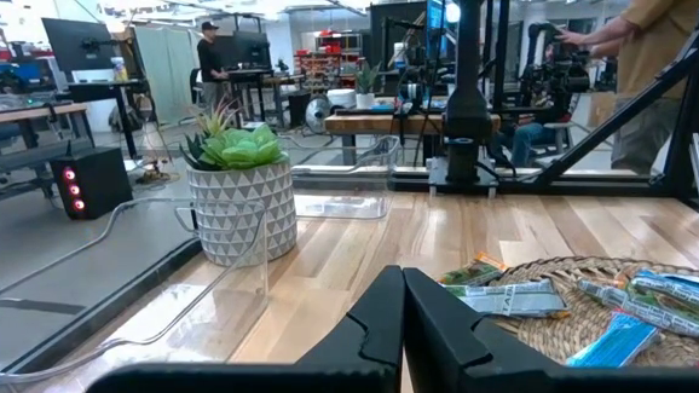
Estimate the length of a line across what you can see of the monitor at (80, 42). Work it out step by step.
Actual span ≈ 58.7 cm
Opposite edges: (52, 47), (111, 38)
Span in pixels = √((111 − 52)² + (47 − 38)²) = 60 px
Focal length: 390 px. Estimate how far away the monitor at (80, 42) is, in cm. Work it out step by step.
Distance = focal length × actual span ÷ span in pixels = 390 × 58.7 ÷ 60 = 381.6 cm
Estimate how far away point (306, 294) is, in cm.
44.3
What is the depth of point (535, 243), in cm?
54.0
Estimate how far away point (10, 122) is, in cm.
323.0
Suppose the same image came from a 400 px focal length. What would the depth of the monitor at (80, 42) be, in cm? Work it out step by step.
Distance = focal length × actual span ÷ span in pixels = 400 × 58.7 ÷ 60 = 391.3 cm
